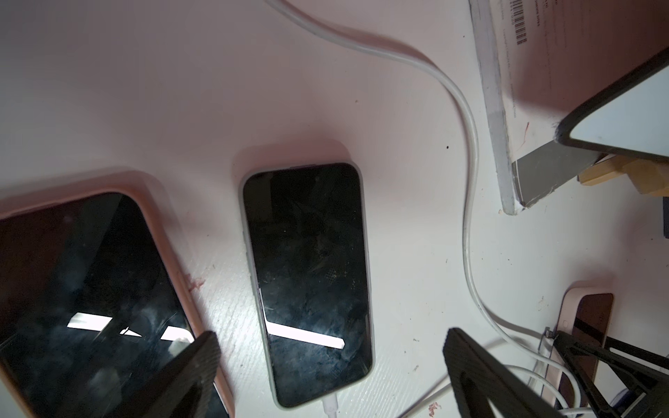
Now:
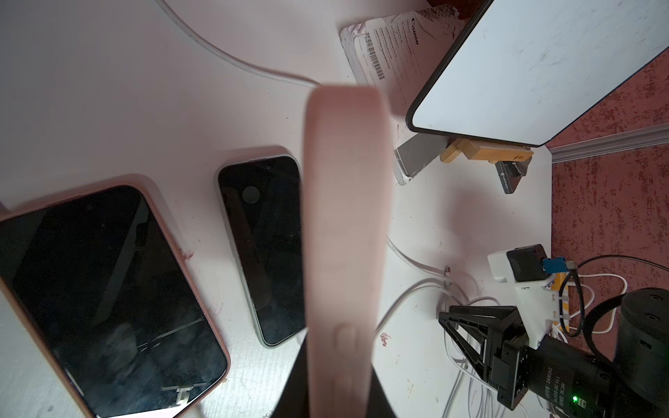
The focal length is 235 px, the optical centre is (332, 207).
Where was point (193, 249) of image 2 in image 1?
[205, 276]
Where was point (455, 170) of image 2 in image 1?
[597, 197]
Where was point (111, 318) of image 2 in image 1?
[92, 359]
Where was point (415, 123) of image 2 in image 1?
[574, 135]
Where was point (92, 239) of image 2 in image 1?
[70, 260]
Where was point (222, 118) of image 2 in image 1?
[262, 97]
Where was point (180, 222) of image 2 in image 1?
[190, 240]
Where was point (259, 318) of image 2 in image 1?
[274, 373]
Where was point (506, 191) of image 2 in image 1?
[664, 234]
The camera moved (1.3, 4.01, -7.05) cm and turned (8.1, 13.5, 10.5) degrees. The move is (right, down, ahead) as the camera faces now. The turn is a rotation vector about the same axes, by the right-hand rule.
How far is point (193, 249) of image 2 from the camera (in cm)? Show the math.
In image 1: (205, 276)
Lens distortion: small
Without the rotation = (205, 276) rotated by (-8.1, -13.5, -10.5) degrees = (132, 365)
Disparity in y = 365 − 249 = 116 px
Pixels from centre = 365 − 207 = 158 px
Depth = (focal length × move down − pixels from centre × move ahead) ÷ disparity = (235 × 4.01 − 158 × (-7.05)) ÷ 116 = (942.35 − (-1113.9)) ÷ 116 = 2056.25 ÷ 116 = 17.7 cm
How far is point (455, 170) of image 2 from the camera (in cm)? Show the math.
In image 1: (597, 197)
Lens distortion: small
Without the rotation = (597, 197) rotated by (-8.1, -13.5, -10.5) degrees = (493, 195)
Disparity in x = 493 − 455 = 38 px
Pixels from centre = 493 − 332 = 161 px
Depth = (focal length × move right − pixels from centre × move ahead) ÷ disparity = (235 × 1.3 − 161 × (-7.05)) ÷ 38 = (305.5 − (-1135.05)) ÷ 38 = 1440.55 ÷ 38 = 37.9 cm
